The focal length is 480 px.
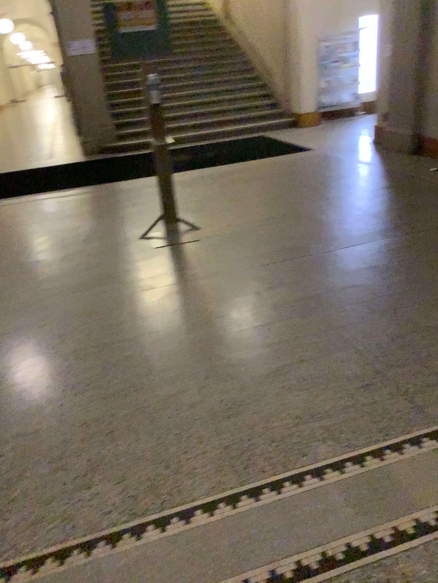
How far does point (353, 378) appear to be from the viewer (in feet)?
7.17

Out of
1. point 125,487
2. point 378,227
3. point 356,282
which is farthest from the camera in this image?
point 378,227

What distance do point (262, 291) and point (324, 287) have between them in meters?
0.39

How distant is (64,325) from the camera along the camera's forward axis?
9.52 ft

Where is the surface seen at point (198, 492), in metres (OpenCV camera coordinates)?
(-0.07, 0.72, 1.68)

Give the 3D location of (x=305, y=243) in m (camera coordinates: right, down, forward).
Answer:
(0.68, -0.32, 3.74)

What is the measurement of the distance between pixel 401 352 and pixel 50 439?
1.64m

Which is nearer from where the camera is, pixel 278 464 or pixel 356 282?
pixel 278 464

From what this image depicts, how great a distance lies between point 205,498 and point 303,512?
327 millimetres

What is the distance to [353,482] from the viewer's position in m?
1.66

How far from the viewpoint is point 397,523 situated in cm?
149

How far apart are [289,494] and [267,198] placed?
12.2ft

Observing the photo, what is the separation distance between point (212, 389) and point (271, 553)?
0.86 metres

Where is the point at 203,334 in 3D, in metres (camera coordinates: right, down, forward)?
(-0.08, 0.27, 2.65)

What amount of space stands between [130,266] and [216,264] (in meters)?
0.67

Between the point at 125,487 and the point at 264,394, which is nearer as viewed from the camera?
the point at 125,487

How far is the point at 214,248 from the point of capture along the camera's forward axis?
3826 millimetres

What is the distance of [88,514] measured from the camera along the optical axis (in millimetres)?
1635

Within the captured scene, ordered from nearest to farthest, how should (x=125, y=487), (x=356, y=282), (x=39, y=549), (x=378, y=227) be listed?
1. (x=39, y=549)
2. (x=125, y=487)
3. (x=356, y=282)
4. (x=378, y=227)

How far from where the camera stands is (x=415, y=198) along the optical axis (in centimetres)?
453

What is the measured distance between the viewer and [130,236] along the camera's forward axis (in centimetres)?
428

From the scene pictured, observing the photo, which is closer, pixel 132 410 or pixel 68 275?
pixel 132 410

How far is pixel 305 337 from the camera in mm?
2533
